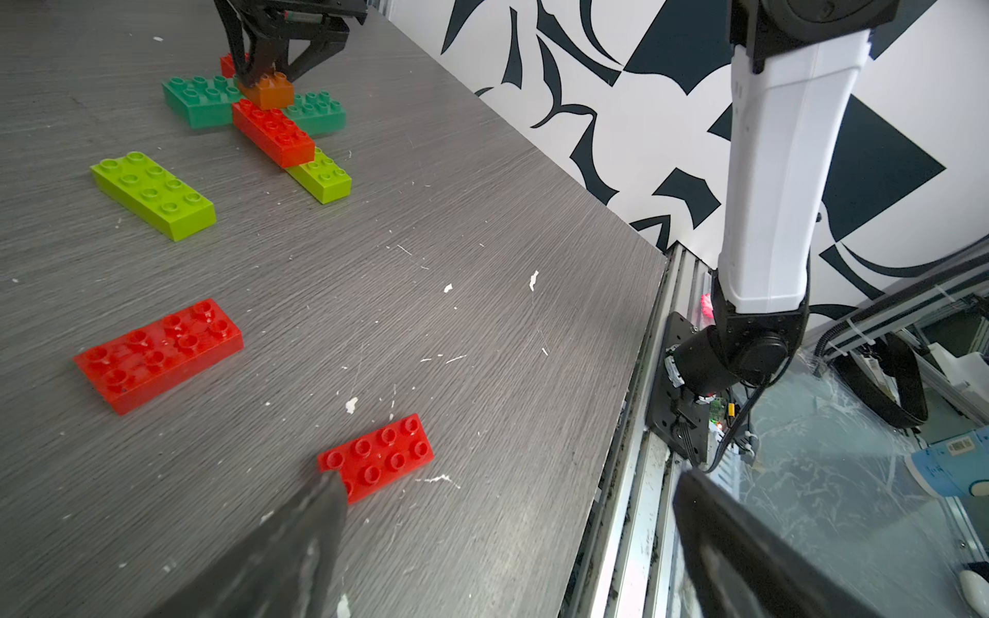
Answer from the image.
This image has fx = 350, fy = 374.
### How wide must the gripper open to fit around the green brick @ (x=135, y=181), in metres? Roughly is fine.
Roughly 0.04 metres.

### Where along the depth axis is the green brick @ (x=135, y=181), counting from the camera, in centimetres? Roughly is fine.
Roughly 24 centimetres.

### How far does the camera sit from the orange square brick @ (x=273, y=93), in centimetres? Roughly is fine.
Roughly 31 centimetres.

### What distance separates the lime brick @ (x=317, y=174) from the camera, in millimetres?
Roughly 326 millimetres.

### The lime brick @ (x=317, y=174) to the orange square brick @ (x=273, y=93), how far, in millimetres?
Roughly 72 millimetres.

